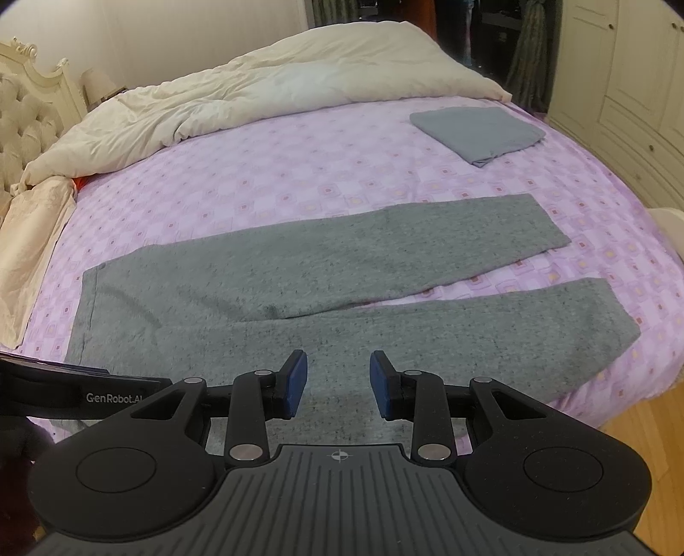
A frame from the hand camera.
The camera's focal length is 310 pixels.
**between the surface at <340, 236> and the surface at <364, 530> which is further from camera**
The surface at <340, 236>

**between the cream duvet at <256, 99> and the folded grey-blue cloth at <478, 132> which is further from camera**
The cream duvet

**between the surface at <485, 365> and the surface at <465, 52> which is further from camera**
The surface at <465, 52>

**between the surface at <107, 136> and the surface at <112, 347> which is further from camera**
The surface at <107, 136>

**Give me the range from the camera to the surface at <423, 326>. Give it in inches. A rough figure will do. Don't use digits.**
Twelve inches

